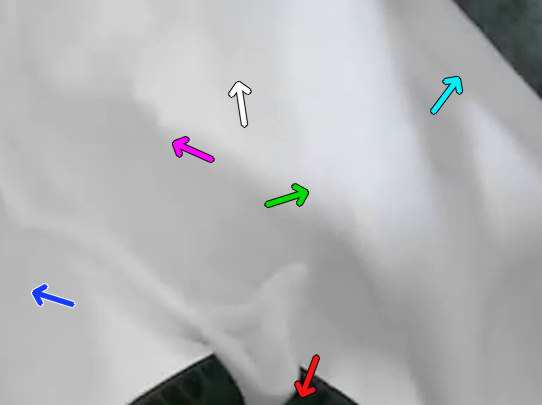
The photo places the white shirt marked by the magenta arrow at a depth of 14 cm.
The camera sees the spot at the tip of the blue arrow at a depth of 16 cm.
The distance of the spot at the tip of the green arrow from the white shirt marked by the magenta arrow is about 3 cm.
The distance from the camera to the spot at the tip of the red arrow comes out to 12 cm.
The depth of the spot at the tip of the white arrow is 14 cm.
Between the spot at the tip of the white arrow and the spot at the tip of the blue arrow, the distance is 6 cm.
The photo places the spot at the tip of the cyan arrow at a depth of 13 cm.
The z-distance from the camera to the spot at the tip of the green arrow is 14 cm.
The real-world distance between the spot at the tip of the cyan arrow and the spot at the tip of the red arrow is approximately 6 cm.
